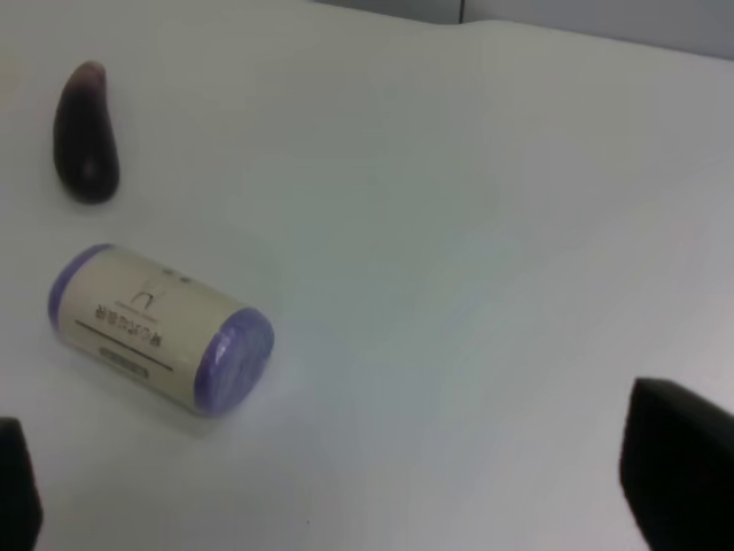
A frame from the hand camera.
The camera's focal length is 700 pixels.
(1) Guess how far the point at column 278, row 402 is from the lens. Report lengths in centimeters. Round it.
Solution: 41 centimeters
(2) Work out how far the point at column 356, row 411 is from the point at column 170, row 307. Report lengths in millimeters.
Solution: 121 millimeters
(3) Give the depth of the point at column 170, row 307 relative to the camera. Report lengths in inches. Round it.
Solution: 15 inches
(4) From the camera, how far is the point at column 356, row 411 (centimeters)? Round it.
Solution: 41 centimeters
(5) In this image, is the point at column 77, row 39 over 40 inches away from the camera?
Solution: no
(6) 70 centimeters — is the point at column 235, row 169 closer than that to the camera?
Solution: yes
